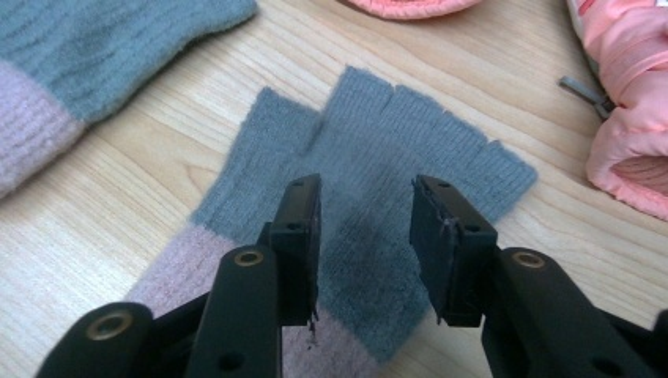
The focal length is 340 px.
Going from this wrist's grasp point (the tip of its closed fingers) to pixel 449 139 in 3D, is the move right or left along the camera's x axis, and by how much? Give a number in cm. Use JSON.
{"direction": "right", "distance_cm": 3.7}

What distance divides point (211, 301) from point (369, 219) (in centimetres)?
6.5

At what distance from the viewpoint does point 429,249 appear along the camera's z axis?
0.084m

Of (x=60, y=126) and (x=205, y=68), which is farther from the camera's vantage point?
(x=205, y=68)

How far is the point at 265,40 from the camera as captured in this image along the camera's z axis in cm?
17.4

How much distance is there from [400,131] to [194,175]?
8.8 centimetres

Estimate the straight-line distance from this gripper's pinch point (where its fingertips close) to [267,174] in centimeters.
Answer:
4.0

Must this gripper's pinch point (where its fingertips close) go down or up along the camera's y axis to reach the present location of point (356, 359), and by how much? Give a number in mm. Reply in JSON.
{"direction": "down", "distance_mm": 42}

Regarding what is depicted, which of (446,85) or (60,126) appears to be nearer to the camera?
(60,126)

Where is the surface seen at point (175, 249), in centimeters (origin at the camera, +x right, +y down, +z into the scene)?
(-6.2, 2.4, 13.4)

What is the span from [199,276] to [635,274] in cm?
17.3

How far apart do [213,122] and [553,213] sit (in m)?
0.154

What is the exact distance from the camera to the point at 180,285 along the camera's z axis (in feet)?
0.423

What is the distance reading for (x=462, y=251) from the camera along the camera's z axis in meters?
0.071

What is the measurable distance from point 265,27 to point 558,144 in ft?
0.505

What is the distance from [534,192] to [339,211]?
91mm

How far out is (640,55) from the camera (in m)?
0.133

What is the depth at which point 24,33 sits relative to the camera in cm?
15.4

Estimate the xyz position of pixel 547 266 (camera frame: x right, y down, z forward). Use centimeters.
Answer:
(4.1, 1.5, 6.5)

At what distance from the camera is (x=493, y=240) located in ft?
0.230

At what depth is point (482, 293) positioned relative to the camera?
0.073m

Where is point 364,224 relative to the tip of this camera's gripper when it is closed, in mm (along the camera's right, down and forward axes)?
(1, 5, 0)

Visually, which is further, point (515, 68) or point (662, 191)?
point (515, 68)

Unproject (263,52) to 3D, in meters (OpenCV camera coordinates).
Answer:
(-0.035, -0.068, 0.171)

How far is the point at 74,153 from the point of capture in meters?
0.147
